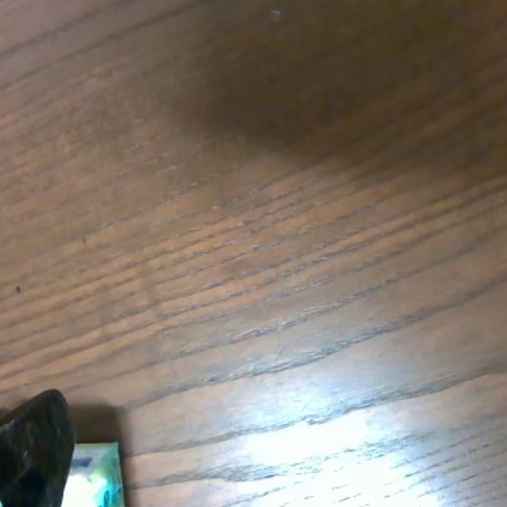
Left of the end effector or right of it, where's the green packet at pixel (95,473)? left
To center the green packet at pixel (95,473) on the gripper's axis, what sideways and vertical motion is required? left 7.7 centimetres, down 8.3 centimetres
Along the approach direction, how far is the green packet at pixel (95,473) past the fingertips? 5.4 centimetres
